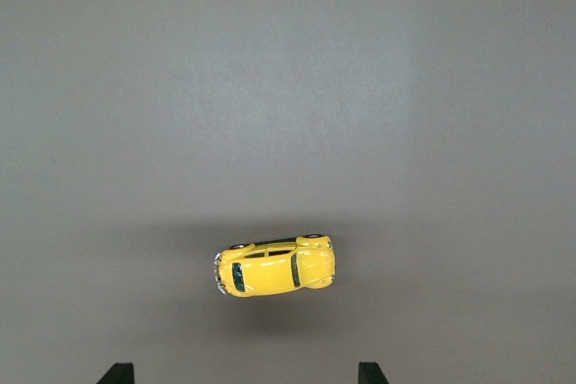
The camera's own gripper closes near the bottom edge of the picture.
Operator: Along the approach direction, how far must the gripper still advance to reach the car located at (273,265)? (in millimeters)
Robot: 163 mm
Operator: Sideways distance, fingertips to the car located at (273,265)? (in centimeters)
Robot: right by 1.2 cm
